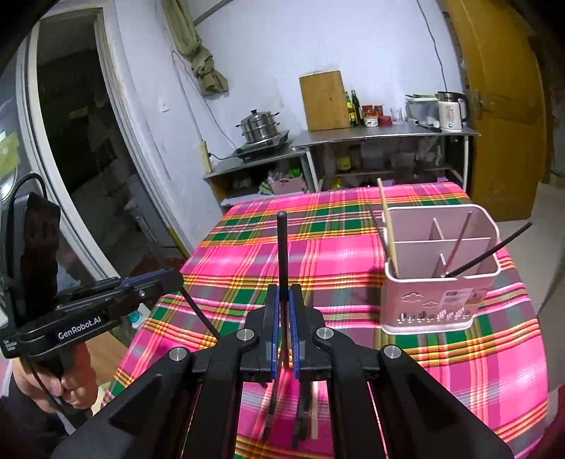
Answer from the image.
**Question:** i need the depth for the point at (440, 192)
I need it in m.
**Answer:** about 0.477m

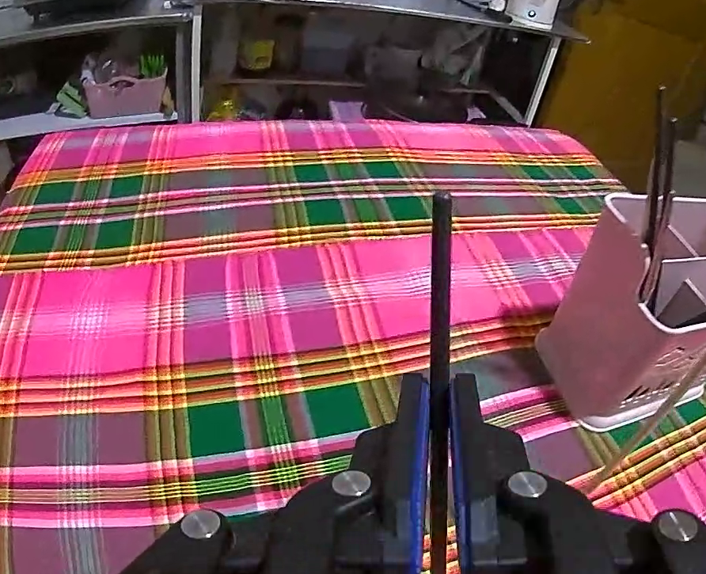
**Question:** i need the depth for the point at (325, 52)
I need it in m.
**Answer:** about 1.432m

